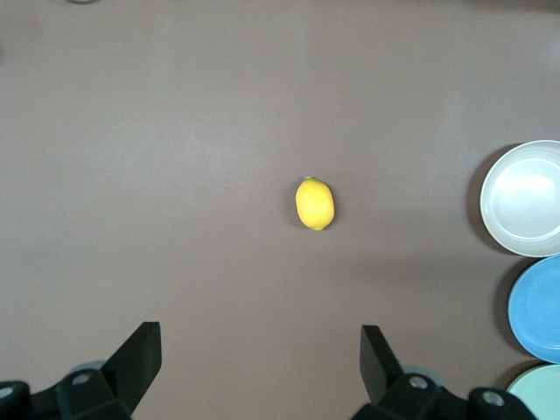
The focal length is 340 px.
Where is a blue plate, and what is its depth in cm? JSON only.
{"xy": [537, 310], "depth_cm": 59.6}
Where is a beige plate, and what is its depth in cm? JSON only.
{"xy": [525, 196], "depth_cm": 57.8}
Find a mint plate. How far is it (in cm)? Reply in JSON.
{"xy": [537, 394], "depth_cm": 60.7}
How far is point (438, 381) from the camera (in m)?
0.627
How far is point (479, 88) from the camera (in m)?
0.578
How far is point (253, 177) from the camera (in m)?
0.616
